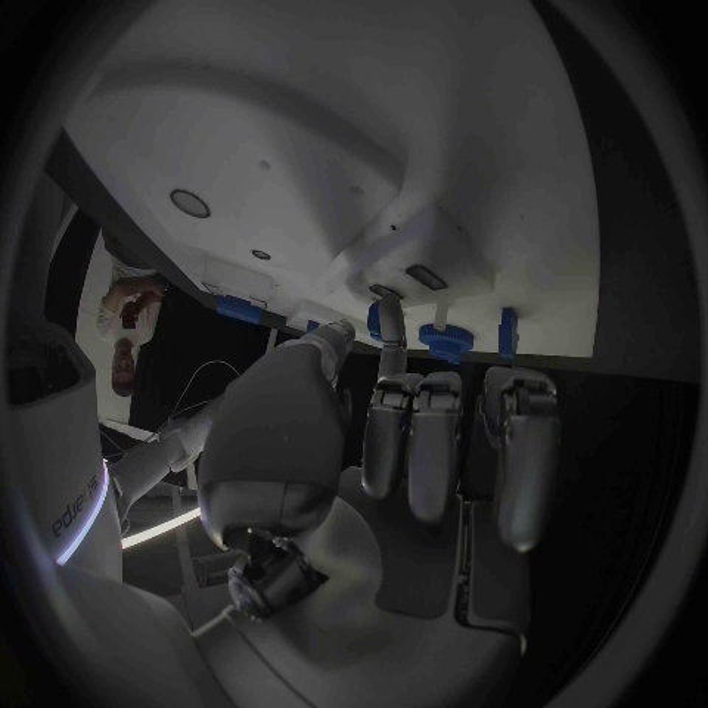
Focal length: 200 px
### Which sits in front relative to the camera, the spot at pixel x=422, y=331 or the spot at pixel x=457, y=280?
The spot at pixel x=457, y=280 is closest.

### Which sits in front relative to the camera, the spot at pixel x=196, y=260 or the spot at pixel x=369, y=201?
The spot at pixel x=369, y=201 is closest.

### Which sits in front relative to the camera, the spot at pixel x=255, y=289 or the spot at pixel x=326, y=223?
The spot at pixel x=326, y=223 is closest.

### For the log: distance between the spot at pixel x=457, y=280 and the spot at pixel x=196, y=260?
Just about 22.6 cm.

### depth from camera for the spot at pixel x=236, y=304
Maybe 22.1 cm.

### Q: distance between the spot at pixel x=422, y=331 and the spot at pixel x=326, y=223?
It comes to 15.3 cm.

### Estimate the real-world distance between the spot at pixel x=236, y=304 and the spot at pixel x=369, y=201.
It's about 22.3 cm.

